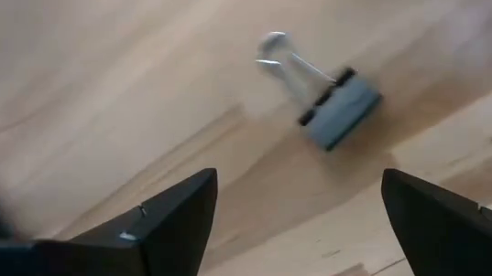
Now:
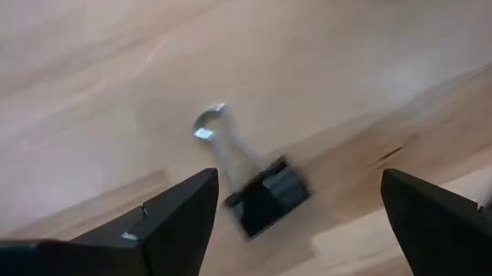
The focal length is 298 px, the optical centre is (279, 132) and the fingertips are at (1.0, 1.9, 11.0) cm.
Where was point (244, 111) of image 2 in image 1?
[302, 32]
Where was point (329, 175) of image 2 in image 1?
[400, 80]
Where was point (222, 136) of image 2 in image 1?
[285, 60]
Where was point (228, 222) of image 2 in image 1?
[304, 142]
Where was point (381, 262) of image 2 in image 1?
[471, 167]
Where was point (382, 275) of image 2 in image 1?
[475, 181]
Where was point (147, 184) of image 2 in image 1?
[225, 121]
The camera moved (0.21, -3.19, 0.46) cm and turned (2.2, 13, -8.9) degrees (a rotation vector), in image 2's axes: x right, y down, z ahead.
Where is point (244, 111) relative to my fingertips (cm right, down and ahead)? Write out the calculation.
In image 1: (302, 32)
Lens distortion: small
Without the rotation = (302, 32) rotated by (-2.2, -13, 8.9) degrees = (249, 44)
Shift in y = 44 - 111 = -67 px
Pixels from centre = 44 - 132 = -88 px
Depth = (focal length · move down - pixels from centre · move ahead) / shift = (298 · (-3.19) - (-88) · 0.46) / (-67) = (-950.62 - (-40.48)) / (-67) = -910.14 / (-67) = 13.6 cm
Right of the camera = (x - centre x) · depth / focal length = (244 - 279) · 13.6 / 298 = -1.6 cm
Down from the camera = (y - centre y) · depth / focal length = (111 - 132) · 13.6 / 298 = -1.0 cm
From the fingertips = (right, down, depth) - fingertips = (-1.6, -1.0, 13.6) - (1.0, 1.9, 11.0) = (-2.6, -2.9, 2.6) cm
Between the fingers? no
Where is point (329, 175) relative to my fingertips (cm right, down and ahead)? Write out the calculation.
In image 1: (400, 80)
Lens distortion: small
Without the rotation = (400, 80) rotated by (-2.2, -13, 8.9) degrees = (332, 108)
Shift in y = 108 - 175 = -67 px
Pixels from centre = 108 - 132 = -24 px
Depth = (focal length · move down - pixels from centre · move ahead) / shift = (298 · (-3.19) - (-24) · 0.46) / (-67) = (-950.62 - (-11.04)) / (-67) = -939.58 / (-67) = 14.0 cm
Right of the camera = (x - centre x) · depth / focal length = (329 - 279) · 14.0 / 298 = 2.3 cm
Down from the camera = (y - centre y) · depth / focal length = (175 - 132) · 14.0 / 298 = 2.0 cm
From the fingertips = (right, down, depth) - fingertips = (2.3, 2.0, 14.0) - (1.0, 1.9, 11.0) = (1.3, 0.1, 3.0) cm
Between the fingers? no
